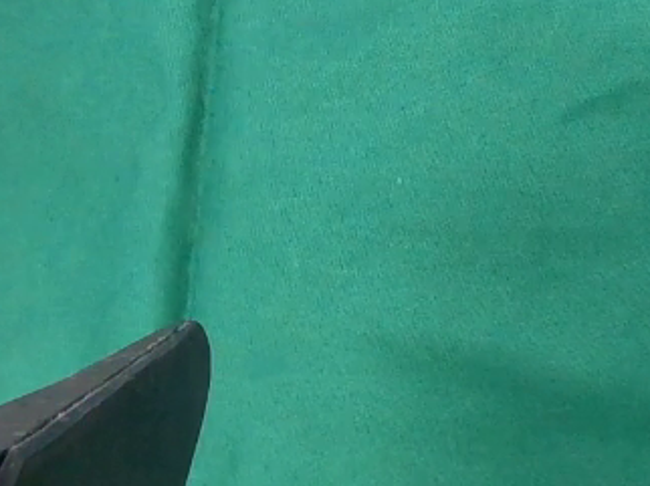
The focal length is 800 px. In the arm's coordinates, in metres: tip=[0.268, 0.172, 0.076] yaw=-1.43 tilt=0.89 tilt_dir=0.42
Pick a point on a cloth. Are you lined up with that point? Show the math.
Cloth: pixel (445, 71)
Spot straight below the gripper: (513, 292)
Error right in the image ≈ -0.020 m
Error up in the image ≈ 0.062 m
Image right, in the arm's axes = (cos(yaw), sin(yaw)) = (cos(-1.43), sin(-1.43)) = (0.140, -0.990)
Image up, in the arm's axes = (-sin(yaw), cos(yaw)) = (0.990, 0.140)
Move = error right * image right + error up * image up = -0.020 * (0.140, -0.990) + 0.062 * (0.990, 0.140) = (0.059, 0.028) m
New position = tip + move = (0.268, 0.172) + (0.059, 0.028) = (0.327, 0.200) m
Length of the move = sqrt(0.059^2 + 0.028^2) = 0.065 m
Lined up (within 0.02 m)? 0.065 >= 0.02, so no
